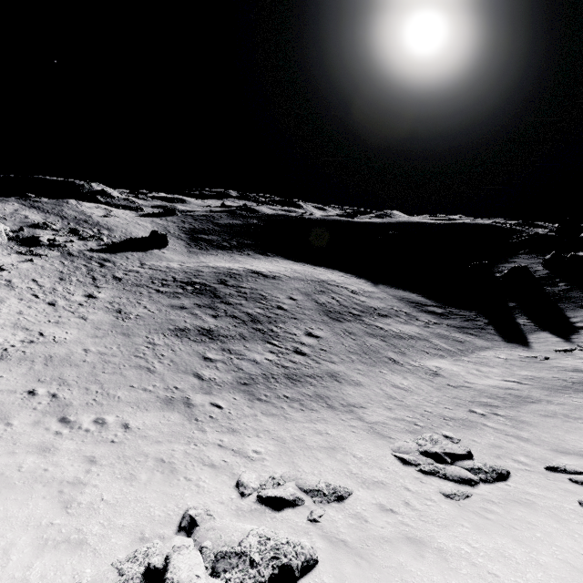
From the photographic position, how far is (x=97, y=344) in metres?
18.0

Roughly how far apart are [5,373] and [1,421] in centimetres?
427

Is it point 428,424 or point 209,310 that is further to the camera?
point 209,310

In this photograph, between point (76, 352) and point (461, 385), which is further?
point (461, 385)

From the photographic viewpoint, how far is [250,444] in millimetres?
11211

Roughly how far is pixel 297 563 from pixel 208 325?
18260 millimetres

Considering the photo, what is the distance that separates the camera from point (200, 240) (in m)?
56.0

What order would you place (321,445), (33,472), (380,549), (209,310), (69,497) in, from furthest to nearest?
1. (209,310)
2. (321,445)
3. (33,472)
4. (69,497)
5. (380,549)

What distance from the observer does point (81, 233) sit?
41.7 metres

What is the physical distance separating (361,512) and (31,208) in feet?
192

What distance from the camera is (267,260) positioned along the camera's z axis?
49.0 m

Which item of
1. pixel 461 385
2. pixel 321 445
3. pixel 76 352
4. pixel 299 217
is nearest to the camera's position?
pixel 321 445

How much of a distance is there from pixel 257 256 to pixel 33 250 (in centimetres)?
2990

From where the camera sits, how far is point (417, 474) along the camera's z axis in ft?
33.0

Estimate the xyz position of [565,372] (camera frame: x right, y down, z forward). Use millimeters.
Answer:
(17314, 5099, 18438)

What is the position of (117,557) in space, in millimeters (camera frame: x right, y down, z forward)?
(-3710, 5647, 6199)

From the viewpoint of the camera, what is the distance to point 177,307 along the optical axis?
25625mm

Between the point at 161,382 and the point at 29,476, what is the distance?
7.02m

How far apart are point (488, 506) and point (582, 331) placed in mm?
23566

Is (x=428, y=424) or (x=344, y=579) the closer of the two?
(x=344, y=579)

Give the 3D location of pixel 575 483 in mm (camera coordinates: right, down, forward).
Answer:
(9240, 6244, 9492)

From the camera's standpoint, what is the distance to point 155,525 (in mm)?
7207

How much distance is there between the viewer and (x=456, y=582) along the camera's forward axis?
19.7 ft
